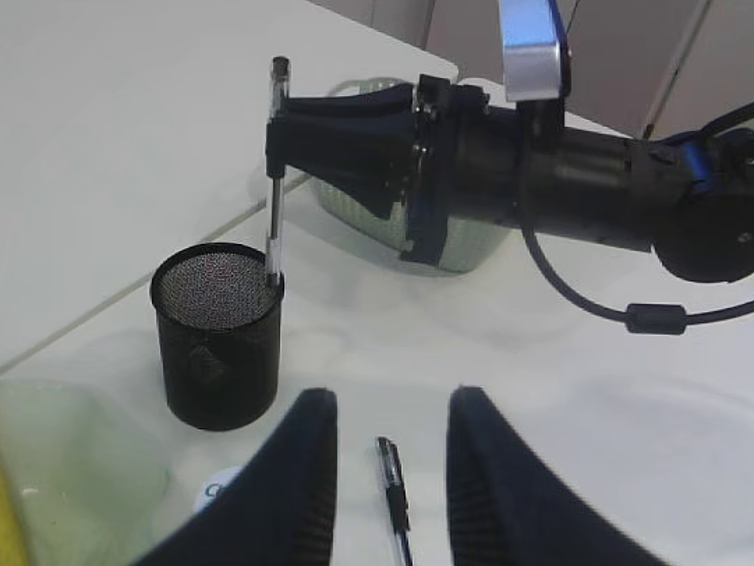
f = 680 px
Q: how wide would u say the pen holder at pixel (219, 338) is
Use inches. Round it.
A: My estimate is 3 inches.
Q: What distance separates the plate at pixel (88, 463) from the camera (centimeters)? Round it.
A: I'd estimate 41 centimeters.
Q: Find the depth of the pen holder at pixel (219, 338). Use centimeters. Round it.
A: It's roughly 41 centimeters from the lens.
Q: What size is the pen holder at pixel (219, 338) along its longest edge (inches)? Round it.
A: Around 5 inches, longest side.
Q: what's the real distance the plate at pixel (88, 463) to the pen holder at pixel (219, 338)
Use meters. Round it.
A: roughly 0.11 meters
